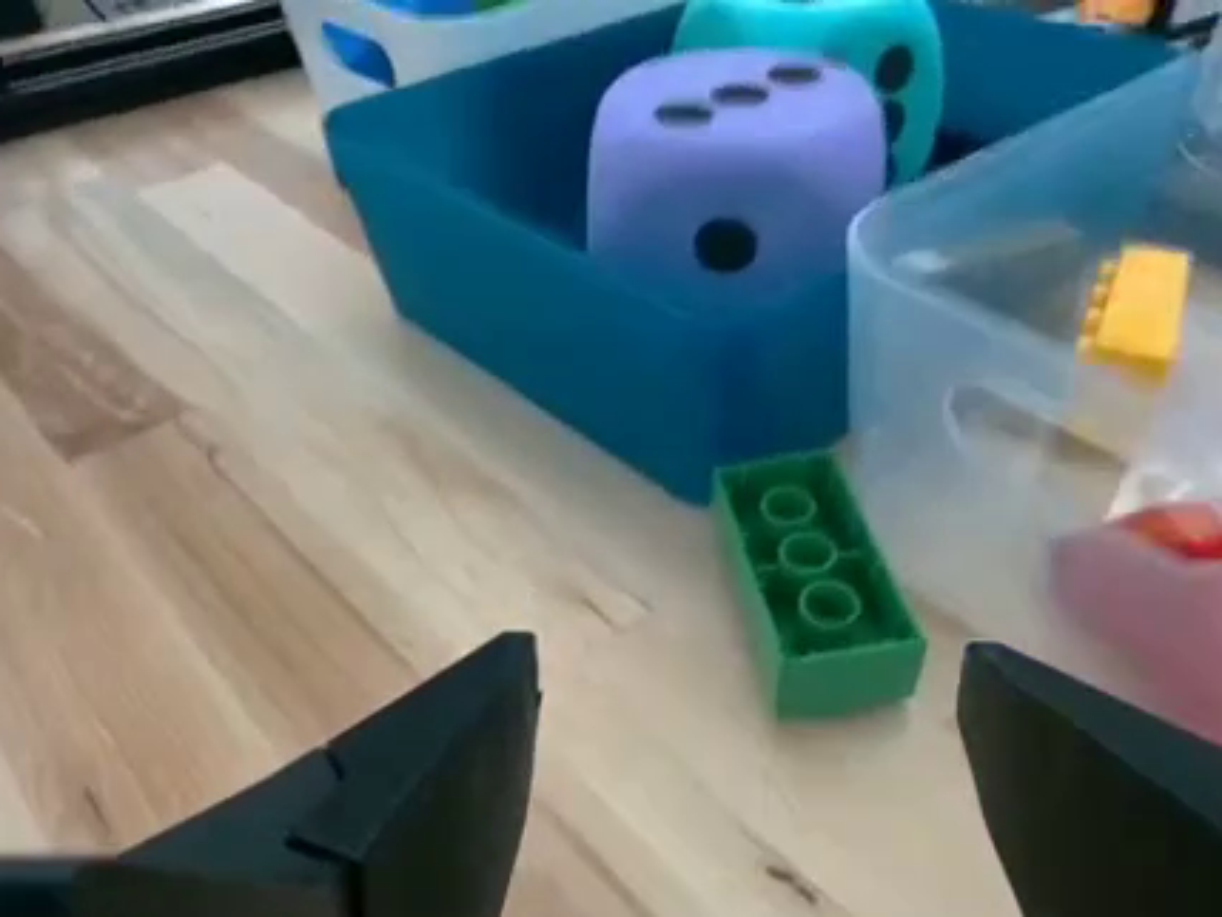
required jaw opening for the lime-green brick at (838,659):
3.3 centimeters
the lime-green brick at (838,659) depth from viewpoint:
19.3 centimeters
